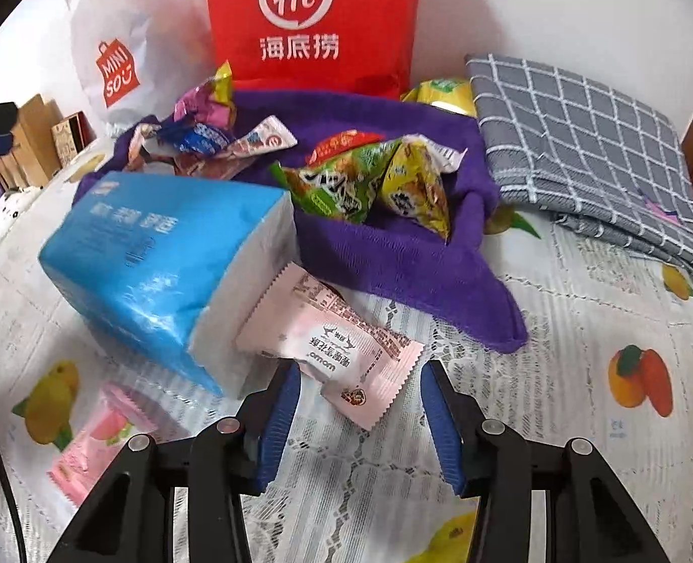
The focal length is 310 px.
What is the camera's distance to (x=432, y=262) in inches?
5.64

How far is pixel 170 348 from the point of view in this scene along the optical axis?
0.101 m

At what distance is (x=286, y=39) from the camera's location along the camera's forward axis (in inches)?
9.96

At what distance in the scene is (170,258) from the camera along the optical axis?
4.33 inches

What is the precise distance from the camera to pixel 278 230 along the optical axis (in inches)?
5.54

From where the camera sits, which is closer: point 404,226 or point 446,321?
point 446,321

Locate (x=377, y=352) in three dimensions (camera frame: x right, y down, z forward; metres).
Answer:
(0.014, 0.033, 0.140)

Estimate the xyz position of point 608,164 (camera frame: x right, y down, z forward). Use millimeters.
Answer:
(273, -126, 222)

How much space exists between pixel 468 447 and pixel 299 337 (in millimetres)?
83

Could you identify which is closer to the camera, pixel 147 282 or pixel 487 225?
pixel 147 282

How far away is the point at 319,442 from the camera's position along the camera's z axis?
0.123m

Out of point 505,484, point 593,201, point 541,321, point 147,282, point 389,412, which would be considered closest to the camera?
point 505,484

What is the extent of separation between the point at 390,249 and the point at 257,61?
0.300m

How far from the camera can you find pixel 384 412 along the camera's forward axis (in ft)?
0.428

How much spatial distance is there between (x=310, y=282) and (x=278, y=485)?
0.318ft

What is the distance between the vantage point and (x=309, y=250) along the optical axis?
6.61 inches

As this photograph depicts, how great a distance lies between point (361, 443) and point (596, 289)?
195 millimetres

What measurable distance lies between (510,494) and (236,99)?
0.414m

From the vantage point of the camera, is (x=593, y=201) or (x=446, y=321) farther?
(x=593, y=201)

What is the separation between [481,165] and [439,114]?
0.330 feet

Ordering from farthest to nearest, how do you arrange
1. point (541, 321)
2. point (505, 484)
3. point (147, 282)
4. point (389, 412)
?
point (541, 321), point (389, 412), point (147, 282), point (505, 484)

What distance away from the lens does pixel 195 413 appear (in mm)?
128

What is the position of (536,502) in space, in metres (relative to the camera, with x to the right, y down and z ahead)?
(0.088, 0.104, 0.097)
